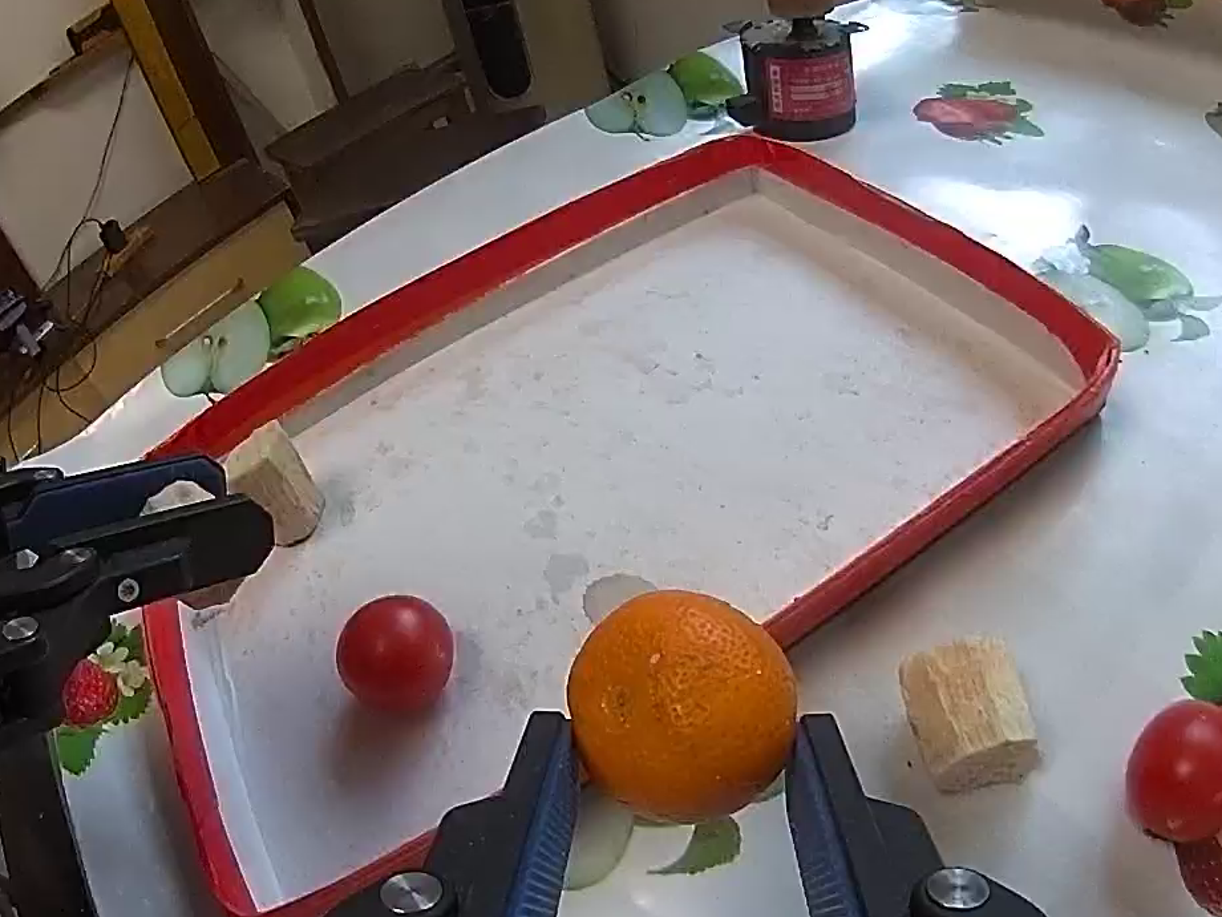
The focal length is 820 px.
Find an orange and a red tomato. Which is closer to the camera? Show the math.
Orange: at (680, 693), depth ≈ 10.7 cm
Red tomato: at (392, 645), depth ≈ 20.2 cm
Comparison: 10.7 < 20.2
Answer: orange
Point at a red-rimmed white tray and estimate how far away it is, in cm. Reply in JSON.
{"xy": [739, 375], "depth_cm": 27.9}
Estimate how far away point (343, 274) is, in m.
0.353
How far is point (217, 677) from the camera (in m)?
0.237
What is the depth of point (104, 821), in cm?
18.9
